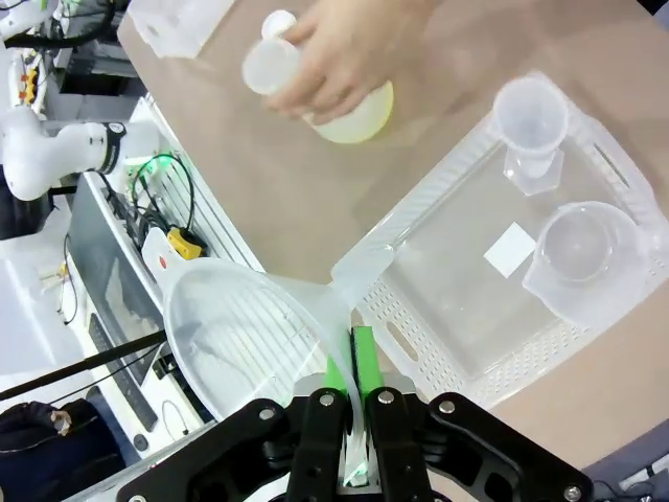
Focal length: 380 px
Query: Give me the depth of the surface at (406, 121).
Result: around 40.7 cm
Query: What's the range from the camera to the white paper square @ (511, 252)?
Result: around 37.5 cm
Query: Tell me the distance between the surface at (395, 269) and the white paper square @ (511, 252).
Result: around 13.7 cm
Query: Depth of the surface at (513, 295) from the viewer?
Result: around 38.0 cm
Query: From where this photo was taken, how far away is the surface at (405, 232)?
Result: around 42.7 cm
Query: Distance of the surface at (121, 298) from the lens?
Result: around 94.2 cm
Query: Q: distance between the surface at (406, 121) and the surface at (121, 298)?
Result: around 90.8 cm
